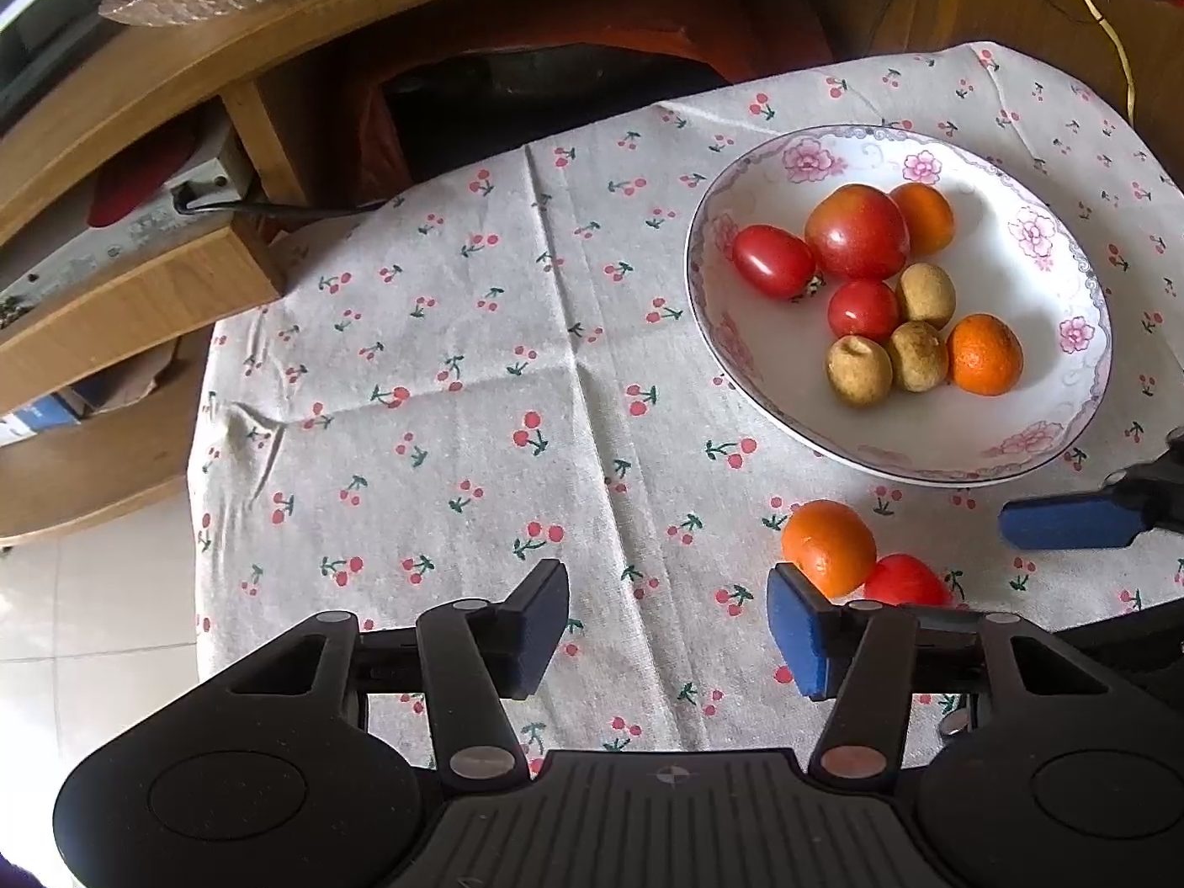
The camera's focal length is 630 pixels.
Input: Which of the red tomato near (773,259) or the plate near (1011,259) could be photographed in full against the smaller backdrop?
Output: the red tomato
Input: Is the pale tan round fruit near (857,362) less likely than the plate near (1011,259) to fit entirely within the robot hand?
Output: no
